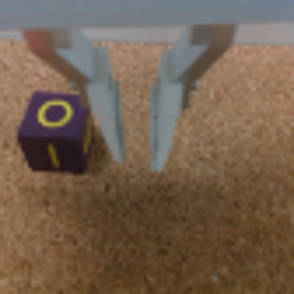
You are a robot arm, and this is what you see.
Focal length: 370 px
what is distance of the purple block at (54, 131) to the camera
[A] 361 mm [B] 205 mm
[B]
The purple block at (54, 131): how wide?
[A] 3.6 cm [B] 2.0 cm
[A]
